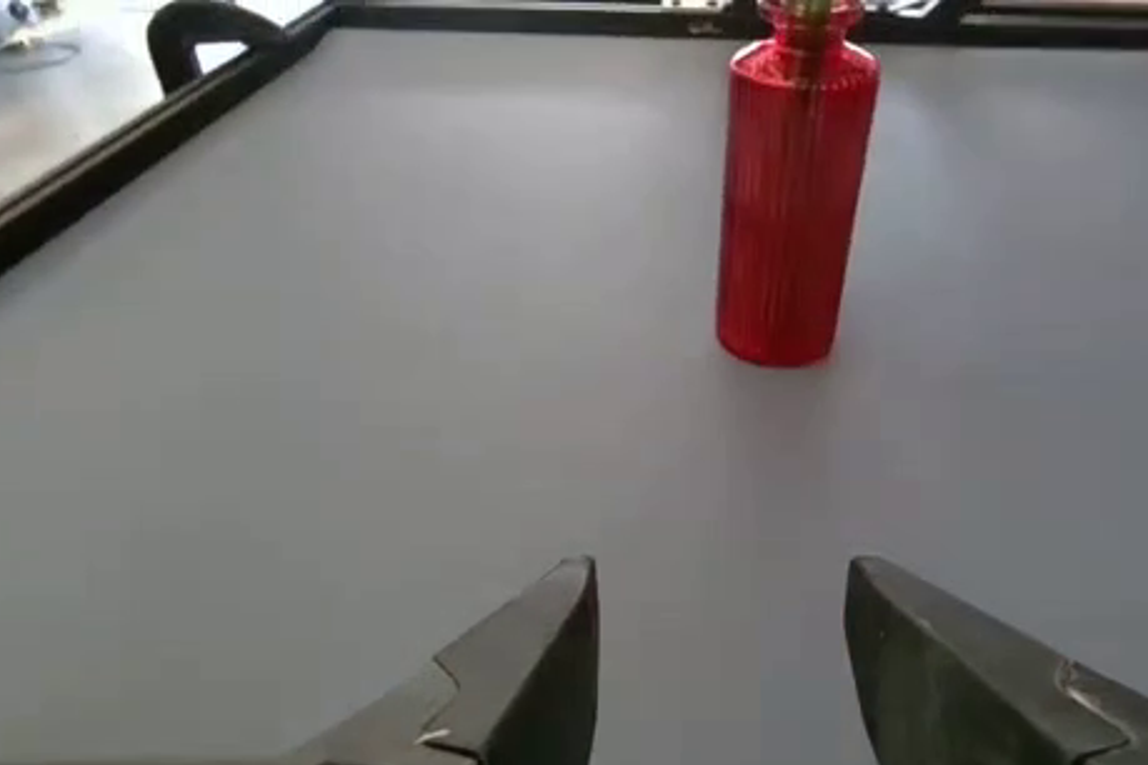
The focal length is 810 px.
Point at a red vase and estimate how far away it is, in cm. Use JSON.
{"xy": [804, 78], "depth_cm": 26.4}
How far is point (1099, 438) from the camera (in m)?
0.30
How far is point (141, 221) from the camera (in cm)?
43.8
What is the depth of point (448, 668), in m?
0.07
